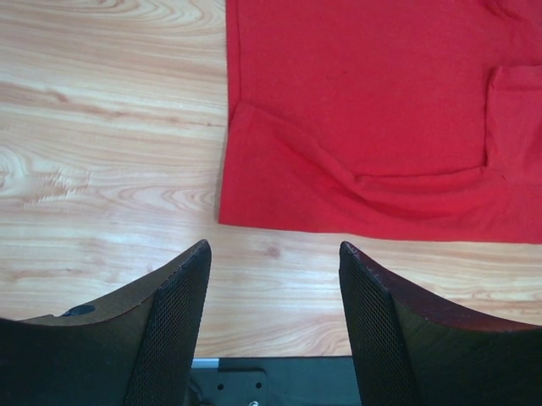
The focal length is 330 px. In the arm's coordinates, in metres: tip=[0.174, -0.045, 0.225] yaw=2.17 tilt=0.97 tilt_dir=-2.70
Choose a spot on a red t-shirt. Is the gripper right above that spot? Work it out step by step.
Red t-shirt: at (386, 116)
Where the gripper would land: (231, 242)
Error right in the image ≈ 0.189 m
Error up in the image ≈ 0.157 m
Image right, in the arm's axes = (cos(yaw), sin(yaw)) = (cos(2.17), sin(2.17)) = (-0.564, 0.826)
Image up, in the arm's axes = (-sin(yaw), cos(yaw)) = (-0.826, -0.564)
Move = error right * image right + error up * image up = 0.189 * (-0.564, 0.826) + 0.157 * (-0.826, -0.564) = (-0.236, 0.068) m
New position = tip + move = (0.174, -0.045) + (-0.236, 0.068) = (-0.062, 0.023) m
Distance to move = sqrt((-0.236)^2 + 0.068^2) = 0.246 m
Lined up (within 0.02 m)? 0.246 >= 0.02, so no
